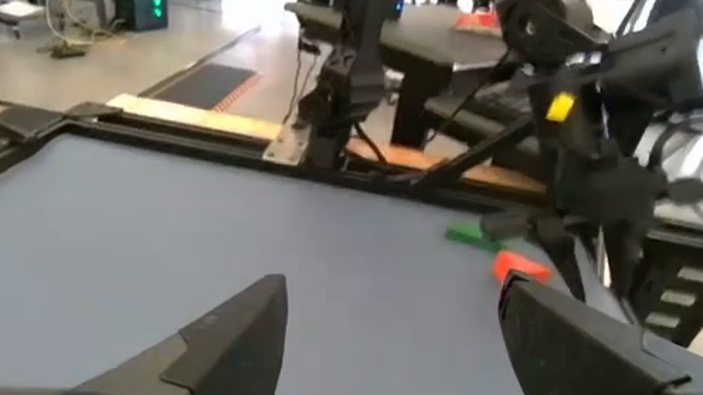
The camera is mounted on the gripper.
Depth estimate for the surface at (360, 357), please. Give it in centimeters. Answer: 39
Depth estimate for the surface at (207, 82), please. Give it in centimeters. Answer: 350
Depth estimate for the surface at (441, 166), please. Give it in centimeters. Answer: 62
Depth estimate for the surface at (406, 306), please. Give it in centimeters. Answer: 45
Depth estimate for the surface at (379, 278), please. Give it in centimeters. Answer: 48
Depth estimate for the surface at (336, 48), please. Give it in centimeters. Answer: 58
